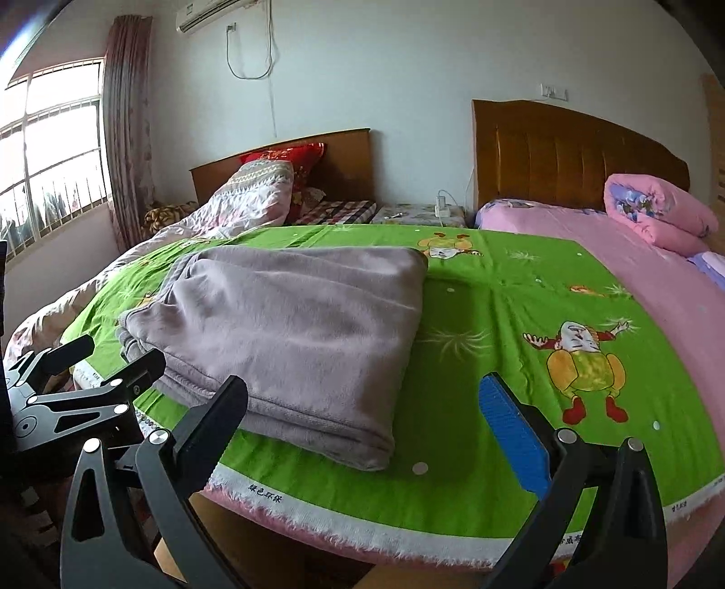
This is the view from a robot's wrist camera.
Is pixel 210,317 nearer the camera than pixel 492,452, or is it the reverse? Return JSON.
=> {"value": "pixel 492,452"}
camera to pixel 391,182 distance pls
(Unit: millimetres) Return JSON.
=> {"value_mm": 1604}
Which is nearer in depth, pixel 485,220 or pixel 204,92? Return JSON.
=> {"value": "pixel 485,220"}
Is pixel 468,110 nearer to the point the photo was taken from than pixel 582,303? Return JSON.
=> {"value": false}
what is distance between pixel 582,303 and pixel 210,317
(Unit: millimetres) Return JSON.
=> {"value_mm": 436}
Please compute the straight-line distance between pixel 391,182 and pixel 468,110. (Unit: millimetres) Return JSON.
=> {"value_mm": 661}
